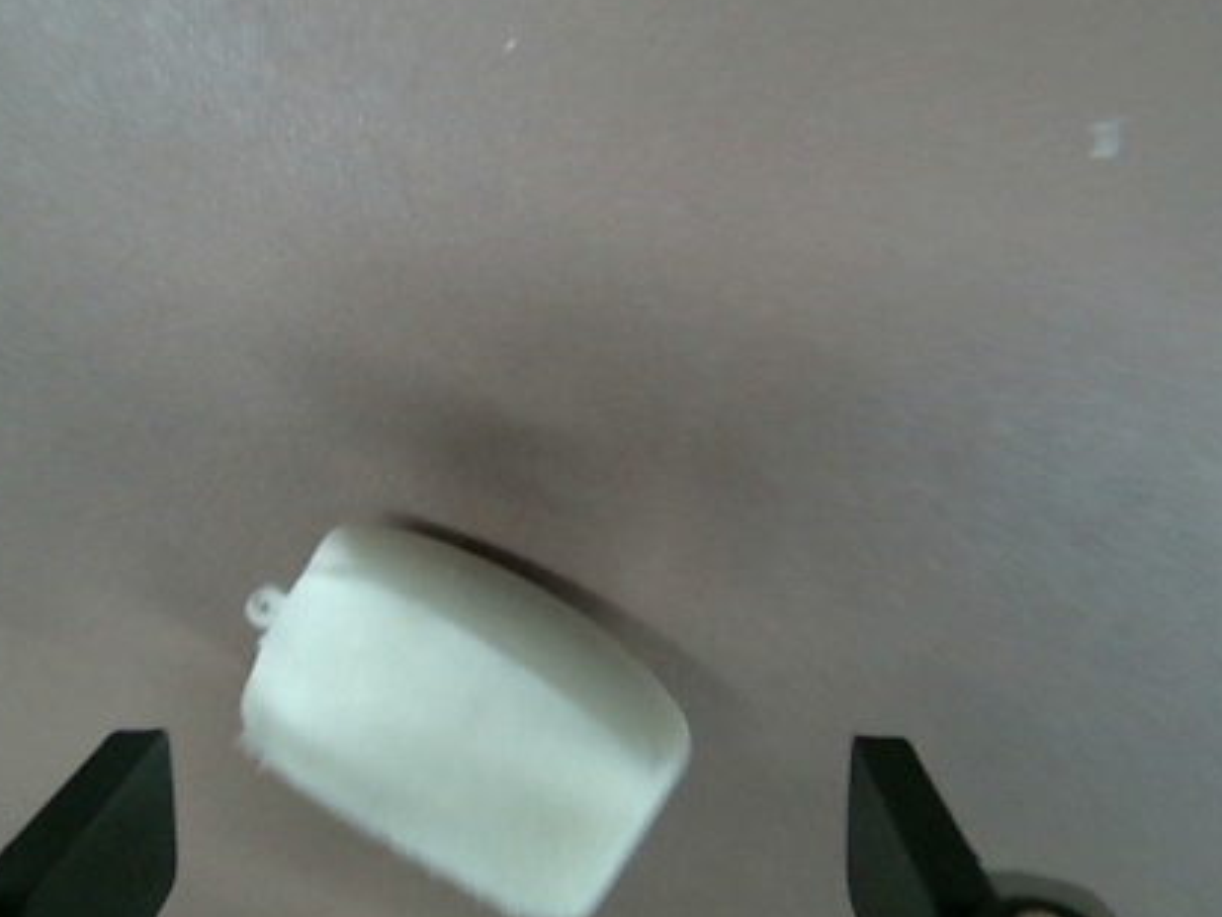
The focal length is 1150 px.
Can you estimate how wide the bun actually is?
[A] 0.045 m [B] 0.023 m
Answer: A
